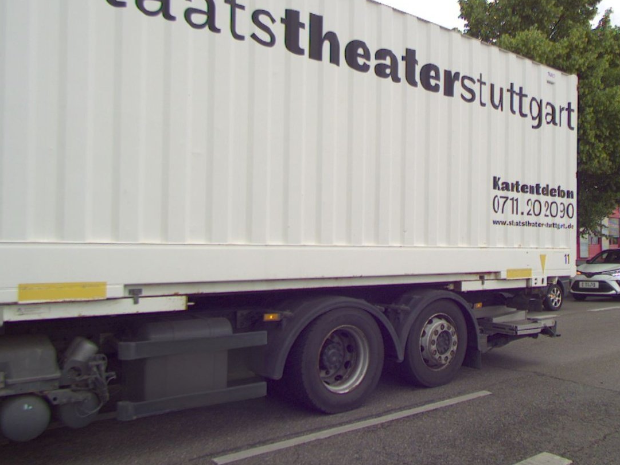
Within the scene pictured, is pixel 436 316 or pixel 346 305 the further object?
pixel 436 316

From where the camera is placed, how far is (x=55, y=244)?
12.3ft

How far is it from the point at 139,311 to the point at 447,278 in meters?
3.17

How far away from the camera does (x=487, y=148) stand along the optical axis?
6.22 m

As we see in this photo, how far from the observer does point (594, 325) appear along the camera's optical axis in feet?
32.4

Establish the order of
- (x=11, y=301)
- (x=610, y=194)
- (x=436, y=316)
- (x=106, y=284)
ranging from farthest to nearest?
(x=610, y=194), (x=436, y=316), (x=106, y=284), (x=11, y=301)

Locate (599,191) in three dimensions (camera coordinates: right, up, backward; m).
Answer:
(10.50, 1.45, -19.72)

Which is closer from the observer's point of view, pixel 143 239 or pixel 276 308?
pixel 143 239

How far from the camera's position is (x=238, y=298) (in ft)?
20.4

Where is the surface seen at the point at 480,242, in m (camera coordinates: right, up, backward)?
(1.89, -0.11, -6.12)

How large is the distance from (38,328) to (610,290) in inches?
581

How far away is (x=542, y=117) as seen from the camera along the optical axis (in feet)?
22.2

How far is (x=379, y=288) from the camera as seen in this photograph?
6387mm

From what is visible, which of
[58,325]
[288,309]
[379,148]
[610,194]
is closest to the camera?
[58,325]

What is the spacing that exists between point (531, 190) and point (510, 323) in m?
1.59

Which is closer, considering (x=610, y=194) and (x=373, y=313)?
(x=373, y=313)

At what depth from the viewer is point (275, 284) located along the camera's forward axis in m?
4.73

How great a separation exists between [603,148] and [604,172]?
157 cm

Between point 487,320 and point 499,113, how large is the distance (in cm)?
248

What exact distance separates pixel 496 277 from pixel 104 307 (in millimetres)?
4281

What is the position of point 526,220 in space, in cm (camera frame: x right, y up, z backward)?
(259, 14, -657)

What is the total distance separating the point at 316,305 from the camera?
505 cm

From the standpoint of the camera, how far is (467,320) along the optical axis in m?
6.13
